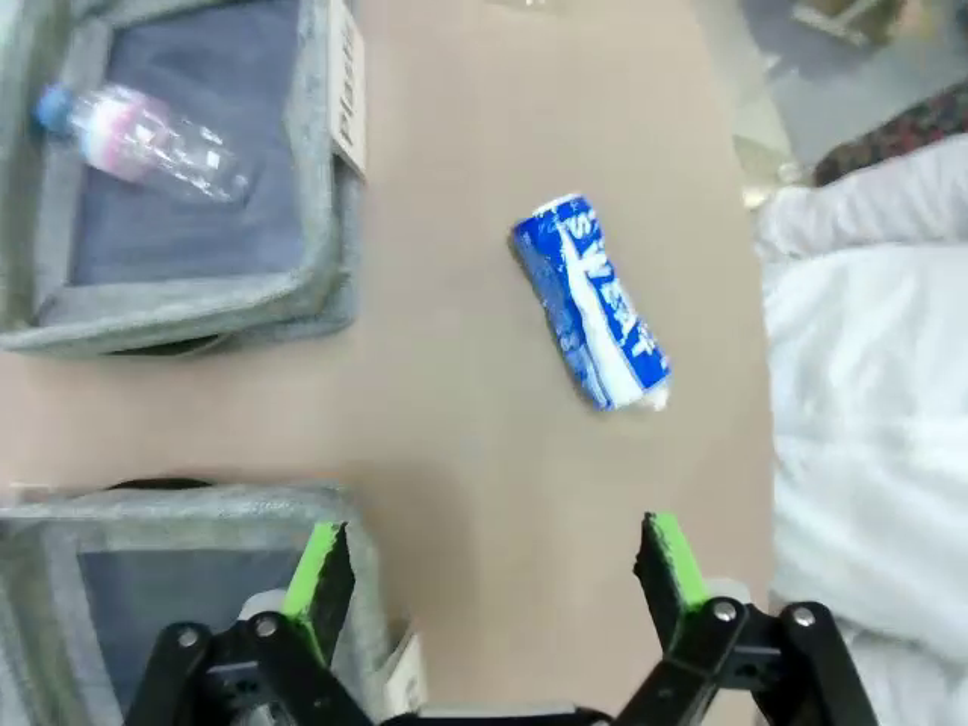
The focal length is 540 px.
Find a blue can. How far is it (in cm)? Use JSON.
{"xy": [613, 354], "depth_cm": 30.6}
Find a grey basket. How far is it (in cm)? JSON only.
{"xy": [109, 271], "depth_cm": 28.3}
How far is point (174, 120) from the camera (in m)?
0.297
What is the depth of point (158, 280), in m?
0.290
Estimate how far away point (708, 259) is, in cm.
37.9
